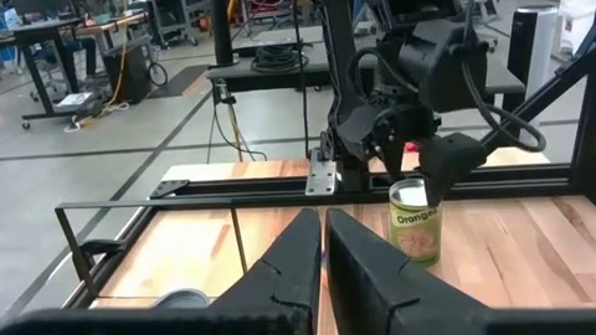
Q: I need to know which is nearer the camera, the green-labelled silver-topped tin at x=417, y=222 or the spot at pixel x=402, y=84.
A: The spot at pixel x=402, y=84
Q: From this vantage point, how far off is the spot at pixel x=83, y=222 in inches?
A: About 88.1 inches
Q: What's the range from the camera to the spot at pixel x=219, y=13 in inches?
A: About 39.8 inches
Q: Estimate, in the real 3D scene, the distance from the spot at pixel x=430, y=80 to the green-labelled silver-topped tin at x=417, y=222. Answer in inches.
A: About 8.5 inches
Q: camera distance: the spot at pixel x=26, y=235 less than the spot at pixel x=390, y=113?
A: No
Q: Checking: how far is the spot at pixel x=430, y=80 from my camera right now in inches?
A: About 14.1 inches
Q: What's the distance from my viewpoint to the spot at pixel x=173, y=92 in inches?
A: About 176.8 inches
